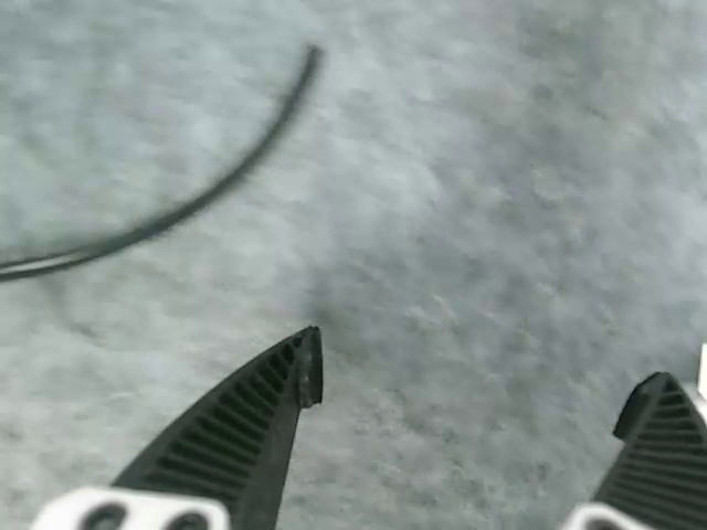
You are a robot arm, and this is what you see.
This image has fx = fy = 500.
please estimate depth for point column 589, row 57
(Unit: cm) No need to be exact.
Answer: 13 cm or so.
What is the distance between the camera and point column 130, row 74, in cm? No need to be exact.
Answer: Depth: 12 cm.
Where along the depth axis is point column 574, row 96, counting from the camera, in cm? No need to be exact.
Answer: Looks like 13 cm.
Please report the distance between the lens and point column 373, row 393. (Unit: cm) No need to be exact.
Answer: It's about 13 cm away.
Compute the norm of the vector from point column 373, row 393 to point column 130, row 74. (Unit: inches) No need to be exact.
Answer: They're about 4 in apart.
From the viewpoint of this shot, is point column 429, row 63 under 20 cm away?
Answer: Yep.
